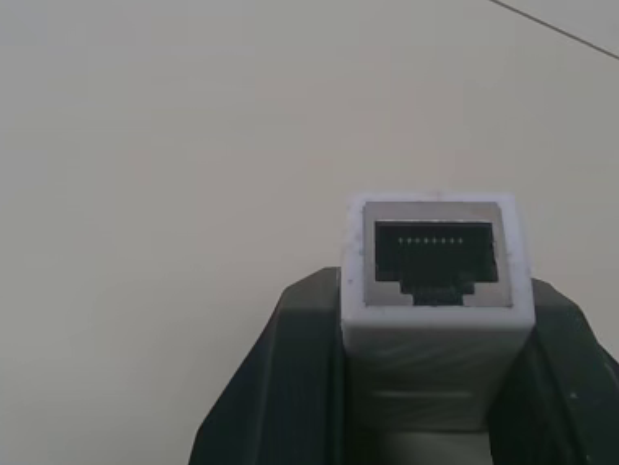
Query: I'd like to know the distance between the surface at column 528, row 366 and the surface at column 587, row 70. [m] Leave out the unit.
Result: 0.093
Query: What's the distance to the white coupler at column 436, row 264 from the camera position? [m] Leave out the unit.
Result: 0.072
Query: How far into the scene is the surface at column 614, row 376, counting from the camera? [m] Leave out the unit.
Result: 0.064
